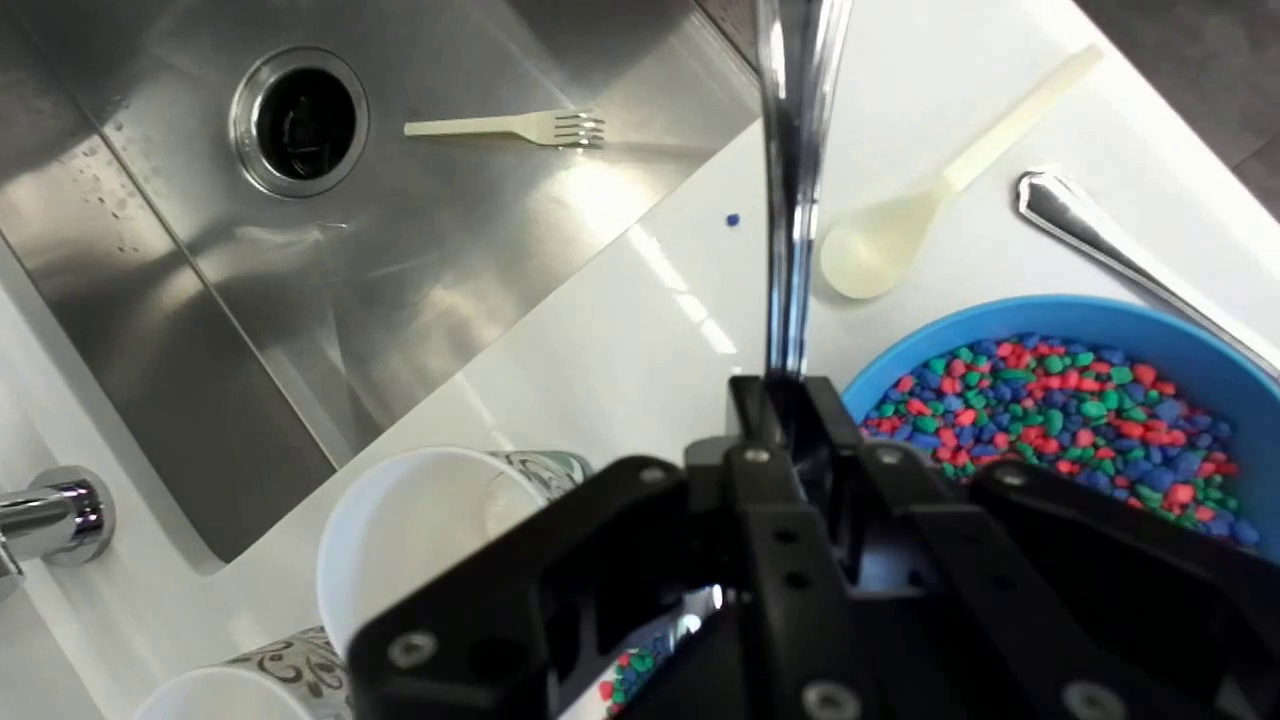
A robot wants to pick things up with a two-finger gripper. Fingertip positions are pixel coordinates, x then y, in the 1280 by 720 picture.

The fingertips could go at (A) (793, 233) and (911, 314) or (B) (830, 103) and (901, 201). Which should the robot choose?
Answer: A

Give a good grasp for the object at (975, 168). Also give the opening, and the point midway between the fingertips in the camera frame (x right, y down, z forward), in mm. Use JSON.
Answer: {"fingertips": [[824, 175], [945, 302]], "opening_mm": 77, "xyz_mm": [104, -55, 322]}

